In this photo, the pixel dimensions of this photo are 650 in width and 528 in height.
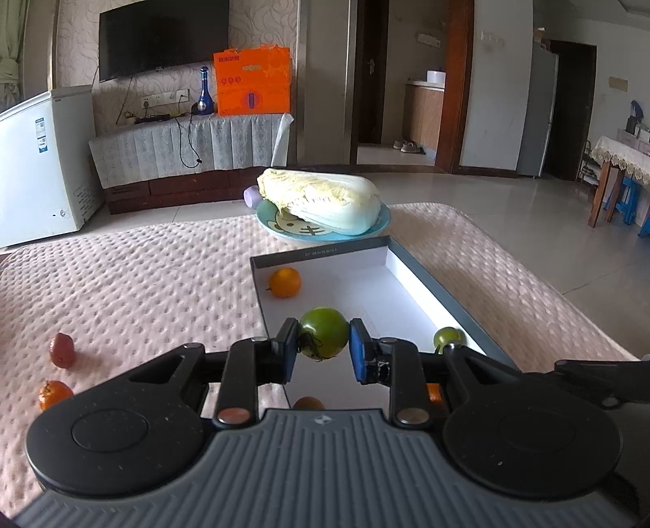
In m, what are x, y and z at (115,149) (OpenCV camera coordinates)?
(-1.212, -0.612, 1.377)

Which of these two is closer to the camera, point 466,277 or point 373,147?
point 466,277

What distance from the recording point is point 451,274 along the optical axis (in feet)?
1.234

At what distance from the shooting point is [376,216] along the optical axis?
44.0cm

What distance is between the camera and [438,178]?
2.414 metres

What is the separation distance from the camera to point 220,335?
280 mm

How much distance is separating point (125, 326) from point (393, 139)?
360.7cm

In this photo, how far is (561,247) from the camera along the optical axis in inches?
59.45

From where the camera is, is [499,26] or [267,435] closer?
[267,435]

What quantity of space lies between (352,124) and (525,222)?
1423mm

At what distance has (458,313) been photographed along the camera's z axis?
10.31 inches

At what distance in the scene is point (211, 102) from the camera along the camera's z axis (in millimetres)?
1636

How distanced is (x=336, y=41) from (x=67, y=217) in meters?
2.041

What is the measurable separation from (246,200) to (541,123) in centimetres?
304.9

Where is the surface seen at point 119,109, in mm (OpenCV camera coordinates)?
(-1419, -1008, 1571)

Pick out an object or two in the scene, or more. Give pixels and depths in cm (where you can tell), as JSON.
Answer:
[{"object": "green fruit", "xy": [446, 337], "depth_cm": 25.4}, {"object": "green tomato", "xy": [324, 337], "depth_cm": 14.1}, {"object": "plate", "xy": [284, 232]}]

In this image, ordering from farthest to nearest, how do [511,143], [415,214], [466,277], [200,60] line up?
1. [511,143]
2. [200,60]
3. [415,214]
4. [466,277]

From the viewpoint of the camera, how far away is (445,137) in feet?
7.994
